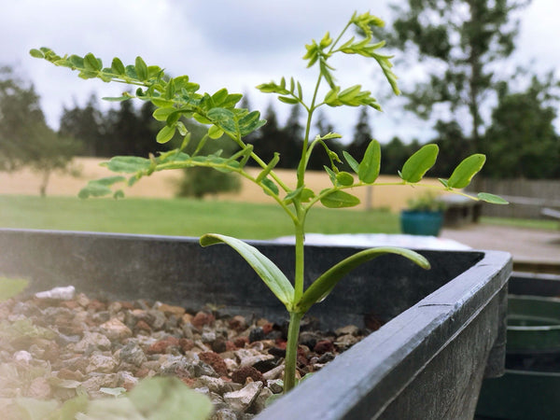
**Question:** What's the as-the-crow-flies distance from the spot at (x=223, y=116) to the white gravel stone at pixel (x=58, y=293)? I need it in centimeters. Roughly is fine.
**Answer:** 15 centimeters

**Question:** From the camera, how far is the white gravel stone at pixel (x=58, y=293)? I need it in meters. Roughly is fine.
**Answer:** 0.48 meters

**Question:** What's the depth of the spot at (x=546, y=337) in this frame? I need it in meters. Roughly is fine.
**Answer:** 0.48 meters

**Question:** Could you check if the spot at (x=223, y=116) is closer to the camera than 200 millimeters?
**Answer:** No

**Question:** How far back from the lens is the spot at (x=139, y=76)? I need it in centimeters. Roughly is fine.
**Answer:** 41 centimeters

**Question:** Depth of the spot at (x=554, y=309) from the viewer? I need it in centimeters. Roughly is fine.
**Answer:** 52 centimeters

